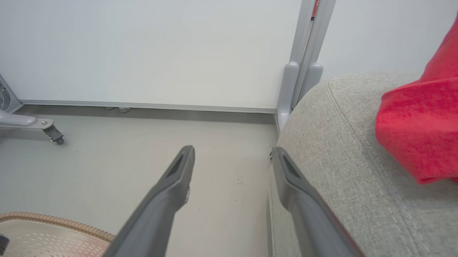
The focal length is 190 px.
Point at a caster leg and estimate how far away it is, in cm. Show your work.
Pixel: (52, 132)
Edge pixels: (48, 128), (62, 143)
Size in the image = √((62 - 48)² + (143 - 128)²) = 21 px
True size ≈ 6.1 cm
Distance from the camera = focal length × true size / size in the image = 190 × 6.1 / 21 = 55.2 cm
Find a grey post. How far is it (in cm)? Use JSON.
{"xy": [301, 73], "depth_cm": 55.7}
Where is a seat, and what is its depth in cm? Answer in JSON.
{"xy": [348, 160], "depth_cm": 16.5}
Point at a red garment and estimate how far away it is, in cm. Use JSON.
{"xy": [431, 124], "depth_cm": 10.7}
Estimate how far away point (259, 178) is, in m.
0.523
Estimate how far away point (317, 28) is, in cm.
48.2
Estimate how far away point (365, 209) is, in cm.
13.4
